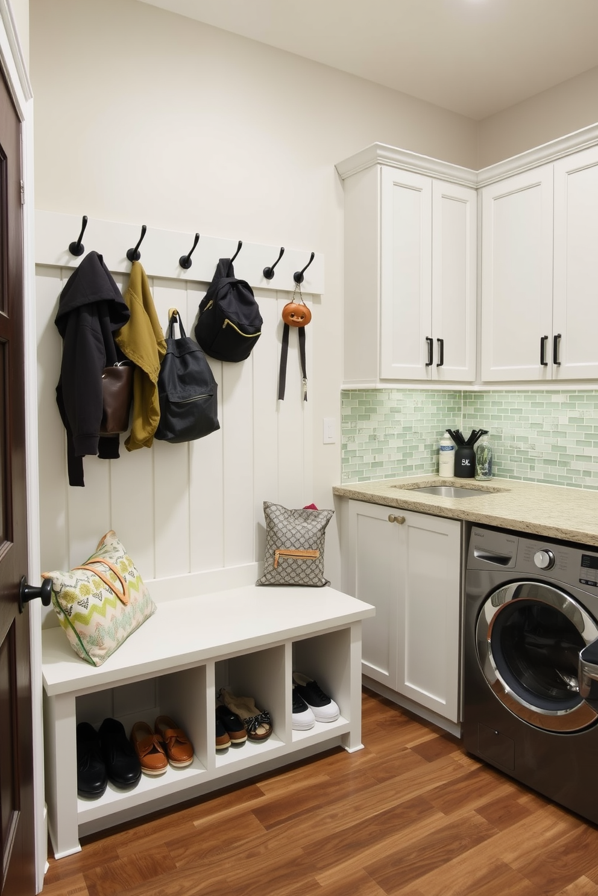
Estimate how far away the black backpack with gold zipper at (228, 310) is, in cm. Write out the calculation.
Edges: (228, 258), (228, 362)
Real size across the line of sight ≈ 38.7 cm
Apparent size = 362 - 258 = 104 px
Focal length ≈ 620 px
Depth = focal length * real size / apparent size = 620 * 38.7 / 104 = 230.7 cm
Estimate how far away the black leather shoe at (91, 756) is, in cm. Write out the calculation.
Edges: (88, 722), (89, 799)
Real size across the line of sight ≈ 23.7 cm
Apparent size = sqrt((89 - 88)^2 + (799 - 722)^2) = 77 px
Depth = focal length * real size / apparent size = 620 * 23.7 / 77 = 190.8 cm
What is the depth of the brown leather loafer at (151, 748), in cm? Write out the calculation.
Edges: (140, 721), (158, 775)
Real size across the line of sight ≈ 18.8 cm
Apparent size = sqrt((158 - 140)^2 + (775 - 721)^2) = 57 px
Depth = focal length * real size / apparent size = 620 * 18.8 / 57 = 204.5 cm
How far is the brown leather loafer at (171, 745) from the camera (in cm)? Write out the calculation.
Edges: (163, 715), (186, 767)
Real size across the line of sight ≈ 19.1 cm
Apparent size = sqrt((186 - 163)^2 + (767 - 715)^2) = 57 px
Depth = focal length * real size / apparent size = 620 * 19.1 / 57 = 207.8 cm
